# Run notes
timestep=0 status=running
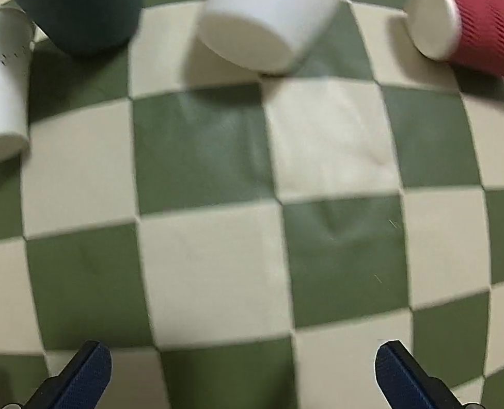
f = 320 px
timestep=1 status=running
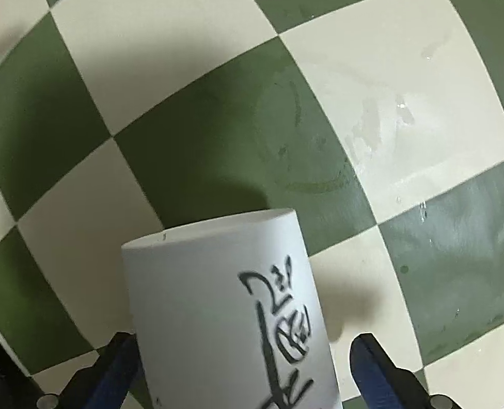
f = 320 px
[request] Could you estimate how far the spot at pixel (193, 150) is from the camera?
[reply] About 127 millimeters.
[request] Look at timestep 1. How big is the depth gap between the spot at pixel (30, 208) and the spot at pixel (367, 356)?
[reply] About 42 millimeters.
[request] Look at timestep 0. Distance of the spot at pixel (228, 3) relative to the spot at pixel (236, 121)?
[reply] About 75 millimeters.
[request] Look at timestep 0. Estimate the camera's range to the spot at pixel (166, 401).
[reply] About 167 millimeters.
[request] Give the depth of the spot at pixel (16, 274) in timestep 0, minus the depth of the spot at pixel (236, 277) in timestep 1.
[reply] 87 millimeters.
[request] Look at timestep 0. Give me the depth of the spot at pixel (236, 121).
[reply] About 195 millimeters.
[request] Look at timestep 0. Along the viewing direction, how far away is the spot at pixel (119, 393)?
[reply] About 163 millimeters.
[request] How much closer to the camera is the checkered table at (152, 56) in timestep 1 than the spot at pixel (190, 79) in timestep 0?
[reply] 75 millimeters.
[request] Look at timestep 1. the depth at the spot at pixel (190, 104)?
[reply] About 123 millimeters.
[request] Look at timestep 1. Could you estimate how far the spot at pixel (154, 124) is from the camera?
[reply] About 126 millimeters.
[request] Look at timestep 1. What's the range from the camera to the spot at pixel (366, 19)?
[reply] About 109 millimeters.
